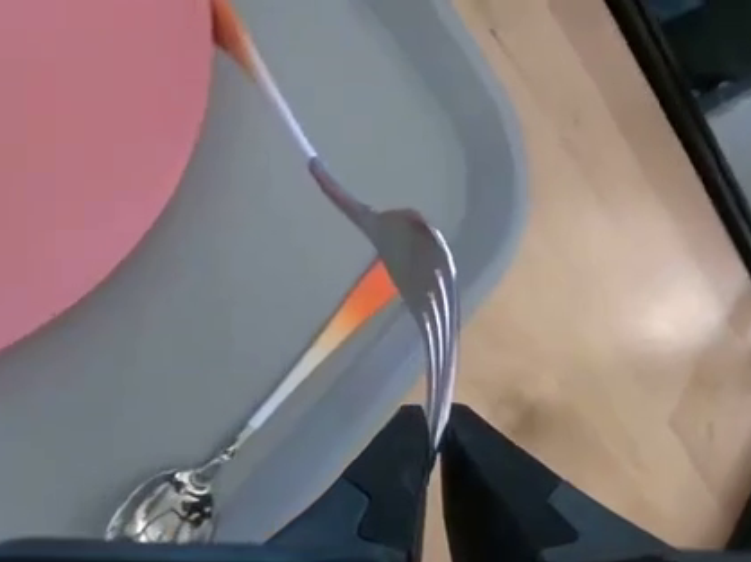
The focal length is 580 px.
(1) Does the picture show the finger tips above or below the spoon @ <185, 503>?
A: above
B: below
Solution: A
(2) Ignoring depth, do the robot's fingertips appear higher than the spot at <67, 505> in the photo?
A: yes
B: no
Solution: A
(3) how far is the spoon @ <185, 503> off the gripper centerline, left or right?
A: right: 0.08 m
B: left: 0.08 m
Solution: B
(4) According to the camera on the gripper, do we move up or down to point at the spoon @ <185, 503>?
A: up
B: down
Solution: B
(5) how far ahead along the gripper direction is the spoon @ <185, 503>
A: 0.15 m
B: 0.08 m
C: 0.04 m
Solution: B
